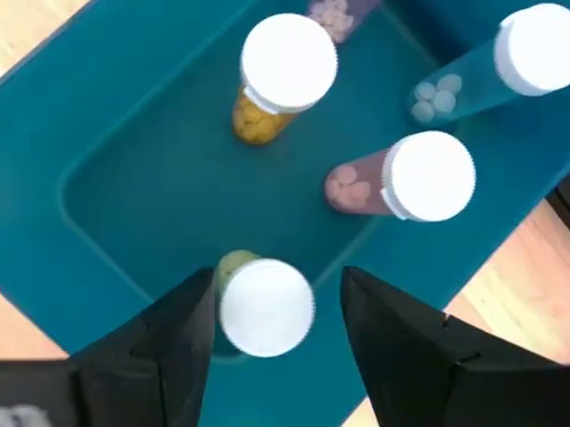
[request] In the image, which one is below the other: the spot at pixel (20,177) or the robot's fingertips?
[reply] The robot's fingertips.
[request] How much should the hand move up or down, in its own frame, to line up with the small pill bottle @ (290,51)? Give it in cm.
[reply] 6.1 cm up.
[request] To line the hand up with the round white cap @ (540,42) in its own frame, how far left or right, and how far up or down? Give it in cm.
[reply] 8.0 cm to the right / 6.4 cm up.
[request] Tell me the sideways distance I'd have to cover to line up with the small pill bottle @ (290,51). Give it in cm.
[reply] 0.3 cm to the right.
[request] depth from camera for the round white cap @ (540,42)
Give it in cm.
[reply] Approx. 11.5 cm.
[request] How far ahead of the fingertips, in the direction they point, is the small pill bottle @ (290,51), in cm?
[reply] Approx. 1.8 cm.
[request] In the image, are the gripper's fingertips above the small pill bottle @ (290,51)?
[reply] No.
